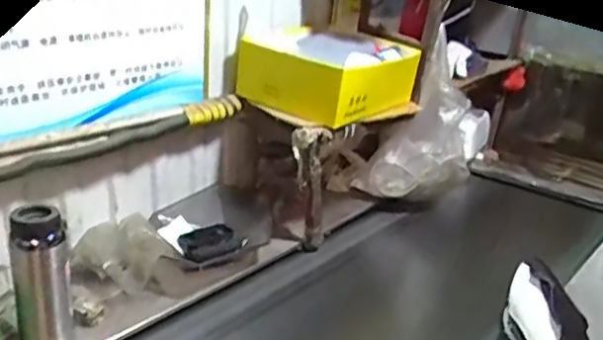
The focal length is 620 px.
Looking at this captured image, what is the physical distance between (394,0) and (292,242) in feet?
1.927

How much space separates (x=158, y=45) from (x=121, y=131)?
164 mm

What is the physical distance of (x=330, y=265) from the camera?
130.2 cm

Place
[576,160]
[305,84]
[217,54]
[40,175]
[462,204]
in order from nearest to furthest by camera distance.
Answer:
[40,175], [305,84], [217,54], [462,204], [576,160]

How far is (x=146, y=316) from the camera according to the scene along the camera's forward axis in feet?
3.533

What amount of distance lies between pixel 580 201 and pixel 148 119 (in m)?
0.966

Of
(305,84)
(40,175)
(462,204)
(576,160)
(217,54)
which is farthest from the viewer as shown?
(576,160)

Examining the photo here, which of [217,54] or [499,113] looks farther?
[499,113]

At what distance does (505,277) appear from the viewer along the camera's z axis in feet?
4.695

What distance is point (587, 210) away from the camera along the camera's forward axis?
140.6 centimetres

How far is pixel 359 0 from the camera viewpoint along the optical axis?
4.396 ft

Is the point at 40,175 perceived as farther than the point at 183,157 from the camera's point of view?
No

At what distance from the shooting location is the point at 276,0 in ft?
4.296

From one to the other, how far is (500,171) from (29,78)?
40.75 inches

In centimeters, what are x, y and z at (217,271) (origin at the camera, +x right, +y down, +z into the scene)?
(-15.5, 18.8, 114.8)

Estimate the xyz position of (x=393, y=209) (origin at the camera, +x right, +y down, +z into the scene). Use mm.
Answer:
(203, 86, 1358)

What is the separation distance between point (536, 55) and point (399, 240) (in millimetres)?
538

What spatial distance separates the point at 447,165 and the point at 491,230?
0.216m

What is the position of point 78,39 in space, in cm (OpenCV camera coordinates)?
(-35.0, -20.6, 97.0)

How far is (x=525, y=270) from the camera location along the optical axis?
106.8 centimetres

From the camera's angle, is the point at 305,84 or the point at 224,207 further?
the point at 224,207

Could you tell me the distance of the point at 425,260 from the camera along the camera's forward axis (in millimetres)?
1385

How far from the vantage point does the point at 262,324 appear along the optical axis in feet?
3.948
